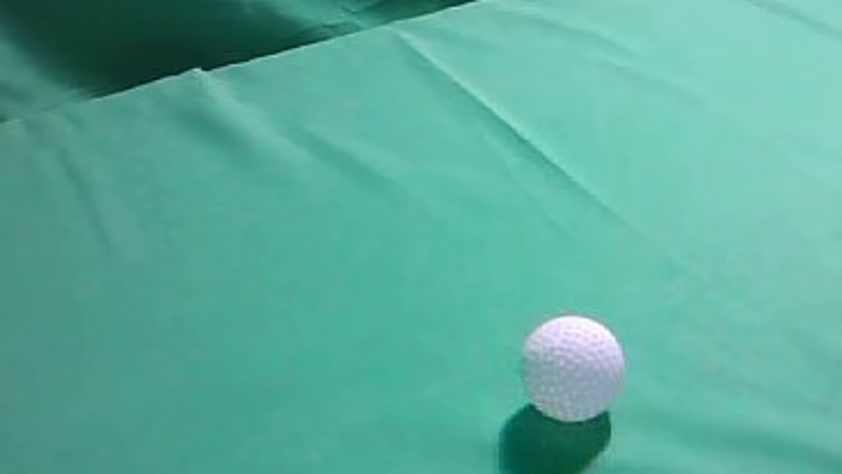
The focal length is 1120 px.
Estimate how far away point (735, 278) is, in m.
0.498
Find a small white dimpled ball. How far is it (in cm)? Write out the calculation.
Location: (575, 365)
Edges: (573, 317), (573, 420)
Size in the image = 420 - 317 = 103 px
True size ≈ 3.8 cm
Distance = focal length × true size / size in the image = 1120 × 3.8 / 103 = 41.3 cm
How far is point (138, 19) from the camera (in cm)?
70.7
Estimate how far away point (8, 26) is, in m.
0.672
